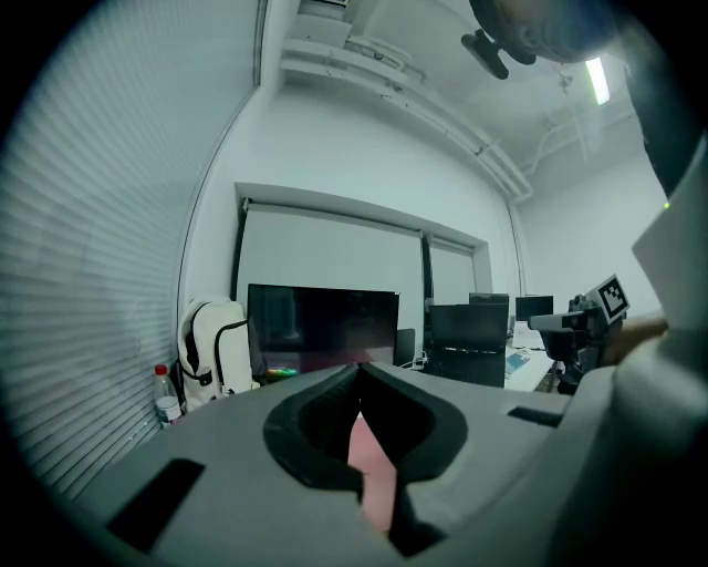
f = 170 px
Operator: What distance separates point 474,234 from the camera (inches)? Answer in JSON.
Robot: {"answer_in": 55.7}
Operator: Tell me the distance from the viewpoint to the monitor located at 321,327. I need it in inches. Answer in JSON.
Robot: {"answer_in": 24.6}
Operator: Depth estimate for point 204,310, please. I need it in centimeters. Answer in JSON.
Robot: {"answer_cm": 37.9}
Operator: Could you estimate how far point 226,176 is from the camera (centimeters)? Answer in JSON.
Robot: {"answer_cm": 59.5}
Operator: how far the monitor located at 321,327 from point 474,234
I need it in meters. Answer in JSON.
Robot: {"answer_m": 1.654}
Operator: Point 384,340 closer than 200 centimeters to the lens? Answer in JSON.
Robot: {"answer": true}
